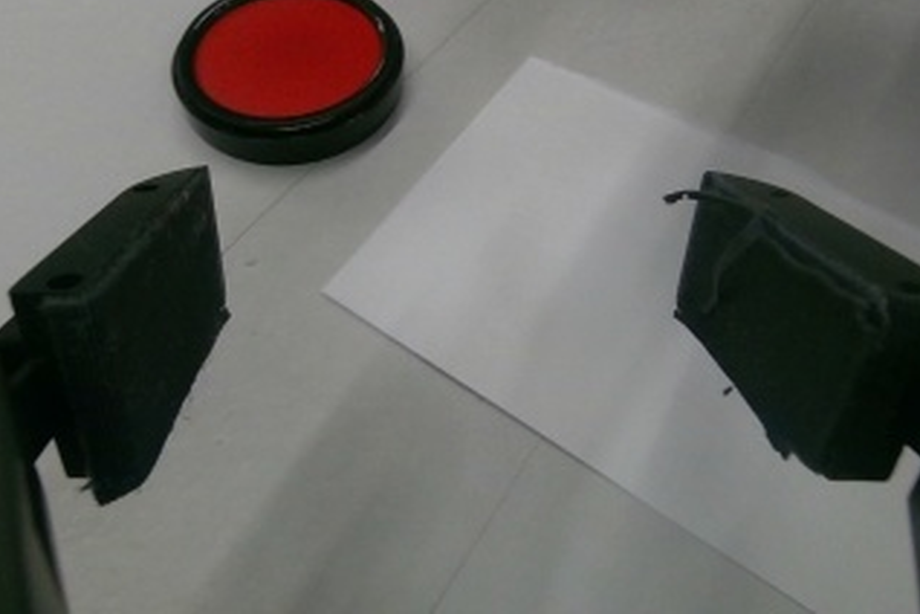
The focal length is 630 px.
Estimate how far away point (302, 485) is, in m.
0.135
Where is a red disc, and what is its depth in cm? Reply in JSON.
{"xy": [290, 53], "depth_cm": 18.8}
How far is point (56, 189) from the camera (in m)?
0.177
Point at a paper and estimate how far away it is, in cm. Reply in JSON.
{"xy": [516, 270], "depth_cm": 16.2}
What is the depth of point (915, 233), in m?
0.166
